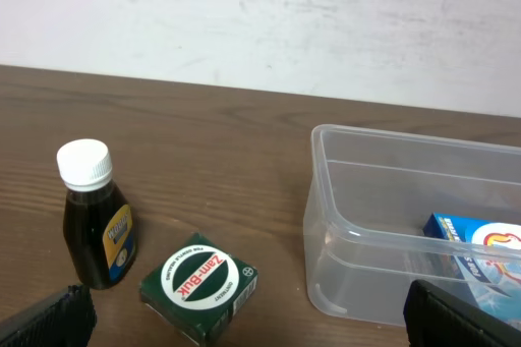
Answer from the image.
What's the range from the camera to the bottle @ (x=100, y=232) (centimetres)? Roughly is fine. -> ~22 centimetres
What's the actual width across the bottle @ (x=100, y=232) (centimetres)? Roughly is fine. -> ~4 centimetres
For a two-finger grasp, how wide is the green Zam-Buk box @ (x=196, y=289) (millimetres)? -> ~63 millimetres
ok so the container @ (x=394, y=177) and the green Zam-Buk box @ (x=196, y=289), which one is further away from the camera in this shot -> The container
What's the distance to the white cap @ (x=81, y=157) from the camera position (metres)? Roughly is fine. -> ~0.20 metres
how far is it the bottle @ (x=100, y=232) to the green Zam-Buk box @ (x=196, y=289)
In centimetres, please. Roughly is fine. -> ~8 centimetres
